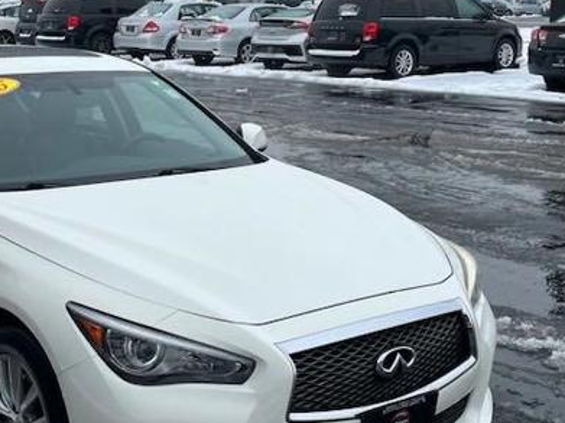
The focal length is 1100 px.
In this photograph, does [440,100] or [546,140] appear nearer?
[546,140]

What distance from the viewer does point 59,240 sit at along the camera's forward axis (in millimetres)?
3628

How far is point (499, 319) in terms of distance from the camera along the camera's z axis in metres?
5.91

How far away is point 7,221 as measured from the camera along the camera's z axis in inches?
150

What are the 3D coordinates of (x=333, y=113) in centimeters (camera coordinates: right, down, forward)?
(72, -142, 1585)

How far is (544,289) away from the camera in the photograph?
657 centimetres

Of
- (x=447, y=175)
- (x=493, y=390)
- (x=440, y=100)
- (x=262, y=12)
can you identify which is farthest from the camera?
(x=262, y=12)

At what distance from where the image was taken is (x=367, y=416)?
11.3 ft

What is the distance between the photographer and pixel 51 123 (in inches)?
183

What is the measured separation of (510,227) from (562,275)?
4.48ft

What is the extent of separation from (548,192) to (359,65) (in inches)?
474

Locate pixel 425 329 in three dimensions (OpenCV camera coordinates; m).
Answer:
(0.46, 0.38, 3.62)

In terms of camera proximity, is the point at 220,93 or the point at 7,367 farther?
the point at 220,93

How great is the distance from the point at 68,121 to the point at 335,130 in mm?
9279

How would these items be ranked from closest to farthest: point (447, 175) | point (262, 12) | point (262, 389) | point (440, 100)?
point (262, 389) → point (447, 175) → point (440, 100) → point (262, 12)

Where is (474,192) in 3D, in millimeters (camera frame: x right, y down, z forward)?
(1642, -168, 9581)

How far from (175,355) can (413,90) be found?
1680 cm

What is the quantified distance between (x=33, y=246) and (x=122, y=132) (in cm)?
129

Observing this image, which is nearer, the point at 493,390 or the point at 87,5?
the point at 493,390

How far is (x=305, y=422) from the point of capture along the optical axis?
330 cm

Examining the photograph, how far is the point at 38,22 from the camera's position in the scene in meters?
28.4

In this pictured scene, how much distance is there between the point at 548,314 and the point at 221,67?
2005 centimetres

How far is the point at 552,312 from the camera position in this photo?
20.1 feet
